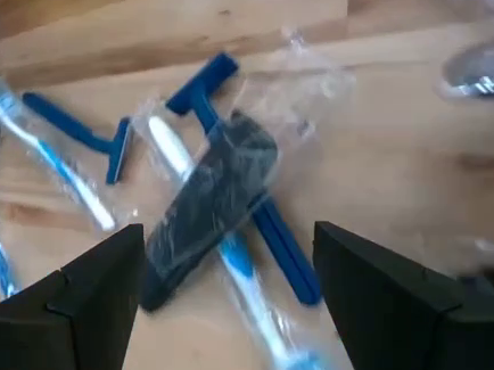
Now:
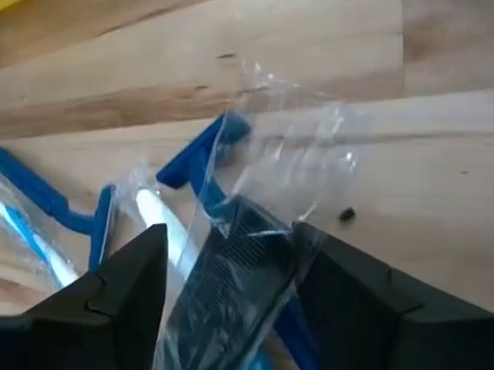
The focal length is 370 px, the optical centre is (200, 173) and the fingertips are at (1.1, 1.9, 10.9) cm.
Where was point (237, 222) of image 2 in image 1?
[236, 131]
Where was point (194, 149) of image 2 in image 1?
[195, 82]
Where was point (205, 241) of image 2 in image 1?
[205, 154]
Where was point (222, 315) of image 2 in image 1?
[214, 205]
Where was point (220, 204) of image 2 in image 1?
[218, 122]
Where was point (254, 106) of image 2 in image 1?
[242, 50]
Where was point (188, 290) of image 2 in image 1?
[187, 189]
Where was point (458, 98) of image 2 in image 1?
[382, 39]
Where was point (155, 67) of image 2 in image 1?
[169, 23]
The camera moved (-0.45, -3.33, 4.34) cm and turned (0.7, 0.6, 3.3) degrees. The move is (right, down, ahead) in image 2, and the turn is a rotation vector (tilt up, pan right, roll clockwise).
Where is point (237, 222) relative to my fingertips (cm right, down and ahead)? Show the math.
Same point in image 1: (236, 131)
Lens distortion: small
With the camera's turn undone = (236, 131) rotated by (-0.7, -0.6, -3.3) degrees = (230, 134)
Disparity in y = 134 − 222 = -88 px
Pixels from centre = 134 − 173 = -39 px
Depth = (focal length × move down − pixels from centre × move ahead) ÷ disparity = (370 × (-3.33) − (-39) × 4.34) ÷ (-88) = (-1232.1 − (-169.26)) ÷ (-88) = -1062.84 ÷ (-88) = 12.1 cm
Right of the camera = (x − centre x) × depth ÷ focal length = (237 − 200) × 12.1 ÷ 370 = 1.2 cm
Down from the camera = (y − centre y) × depth ÷ focal length = (222 − 173) × 12.1 ÷ 370 = 1.6 cm
From the fingertips = (right, down, depth) − fingertips = (1.2, 1.6, 12.1) − (1.1, 1.9, 10.9) = (0.1, -0.3, 1.2) cm
If I closed now, would that point be between the fingertips? maybe
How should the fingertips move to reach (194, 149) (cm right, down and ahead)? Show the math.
Same point in image 1: (195, 82)
Lens distortion: small
With the camera's turn undone = (195, 82) rotated by (-0.7, -0.6, -3.3) degrees = (186, 87)
Disparity in y = 87 − 149 = -62 px
Pixels from centre = 87 − 173 = -86 px
Depth = (focal length × move down − pixels from centre × move ahead) ÷ disparity = (370 × (-3.33) − (-86) × 4.34) ÷ (-62) = (-1232.1 − (-373.24)) ÷ (-62) = -858.86 ÷ (-62) = 13.9 cm
Right of the camera = (x − centre x) × depth ÷ focal length = (194 − 200) × 13.9 ÷ 370 = -0.2 cm
Down from the camera = (y − centre y) × depth ÷ focal length = (149 − 173) × 13.9 ÷ 370 = -0.9 cm
From the fingertips = (right, down, depth) − fingertips = (-0.2, -0.9, 13.9) − (1.1, 1.9, 10.9) = (-1.3, -2.8, 3.0) cm
If I closed now, would that point be between the fingertips? no
